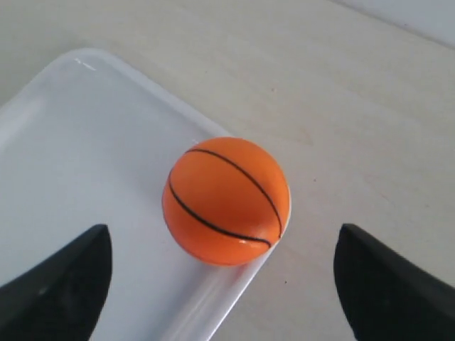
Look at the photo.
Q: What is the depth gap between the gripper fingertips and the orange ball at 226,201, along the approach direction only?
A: It's 2.6 cm.
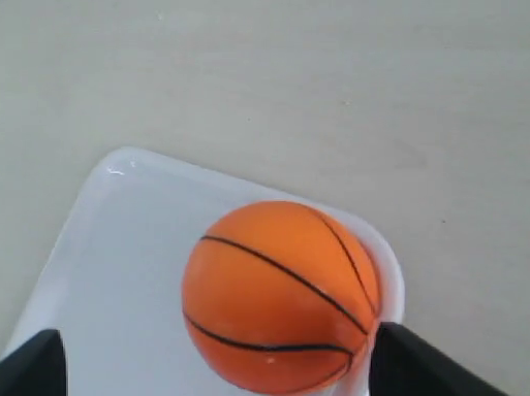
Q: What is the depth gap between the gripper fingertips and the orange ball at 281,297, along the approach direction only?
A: It's 1.5 cm.
